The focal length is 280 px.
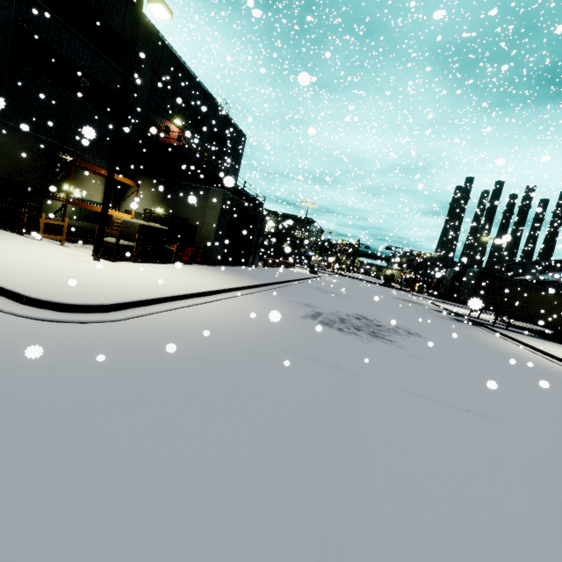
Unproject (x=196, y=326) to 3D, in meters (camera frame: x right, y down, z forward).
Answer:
(-2.02, 1.08, 6.71)

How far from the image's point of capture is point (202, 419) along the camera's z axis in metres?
3.39

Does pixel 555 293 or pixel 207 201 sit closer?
pixel 207 201

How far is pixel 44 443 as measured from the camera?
2.55 m

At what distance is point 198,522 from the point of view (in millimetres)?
2178

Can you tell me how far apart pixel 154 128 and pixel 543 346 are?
2341 cm

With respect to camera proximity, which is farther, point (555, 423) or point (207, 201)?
point (207, 201)

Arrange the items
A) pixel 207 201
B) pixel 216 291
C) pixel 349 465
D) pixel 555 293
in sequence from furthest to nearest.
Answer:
1. pixel 555 293
2. pixel 207 201
3. pixel 216 291
4. pixel 349 465

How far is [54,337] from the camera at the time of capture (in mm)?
4566

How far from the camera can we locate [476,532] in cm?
269

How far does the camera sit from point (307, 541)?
223 cm

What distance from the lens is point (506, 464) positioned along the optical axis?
398cm

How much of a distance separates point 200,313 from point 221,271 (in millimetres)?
8954

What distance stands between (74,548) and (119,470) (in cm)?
64

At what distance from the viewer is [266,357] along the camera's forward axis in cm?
579

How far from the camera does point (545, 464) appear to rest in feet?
13.8

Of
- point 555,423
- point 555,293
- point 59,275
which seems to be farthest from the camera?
point 555,293

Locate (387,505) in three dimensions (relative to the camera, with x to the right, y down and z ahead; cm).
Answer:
(105, 220, 276)

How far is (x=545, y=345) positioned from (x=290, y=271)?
2202cm

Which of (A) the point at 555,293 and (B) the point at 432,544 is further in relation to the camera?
(A) the point at 555,293

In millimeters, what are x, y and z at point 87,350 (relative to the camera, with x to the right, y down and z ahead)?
(-3020, 1089, 4383)

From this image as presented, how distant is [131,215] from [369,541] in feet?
69.3

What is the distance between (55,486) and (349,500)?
99.6 inches
